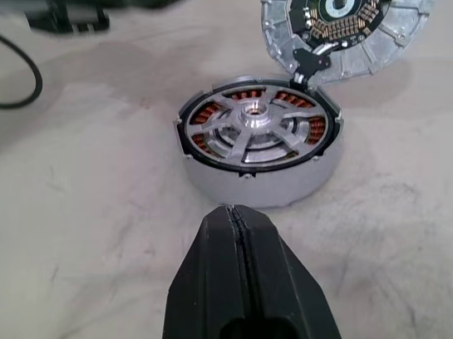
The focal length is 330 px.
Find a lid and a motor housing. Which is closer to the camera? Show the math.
Lid: at (347, 27), depth ≈ 19.0 cm
Motor housing: at (260, 169), depth ≈ 16.3 cm
Compare the depths: 16.3 < 19.0
Answer: motor housing
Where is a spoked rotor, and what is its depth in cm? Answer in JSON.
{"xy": [253, 126], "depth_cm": 18.4}
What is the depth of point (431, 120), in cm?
19.6
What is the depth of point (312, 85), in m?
0.201
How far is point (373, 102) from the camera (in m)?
0.216
